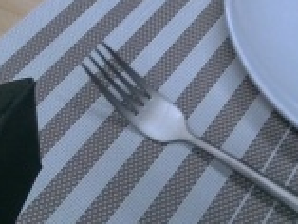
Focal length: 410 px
**The fork @ x=168, y=122 and point x=219, y=188: distance?**
Approx. 42 millimetres.

**Under 400 millimetres from the camera, the fork @ x=168, y=122?**
Yes.

**What distance is point x=295, y=207 from the camera at?**
Approx. 200 millimetres.

**Give me the depth of point x=99, y=203.**
Approx. 203 millimetres.

**How far back from the lens is point x=270, y=99?**
Approx. 208 millimetres.

**Please report the distance between the lens and point x=116, y=55.**
Approx. 213 millimetres.

**From where this photo was taken, how far away is point x=127, y=200?**
Approx. 204 millimetres.

**How far is point x=200, y=118 from where the picture was taken?**
Approx. 222 millimetres.

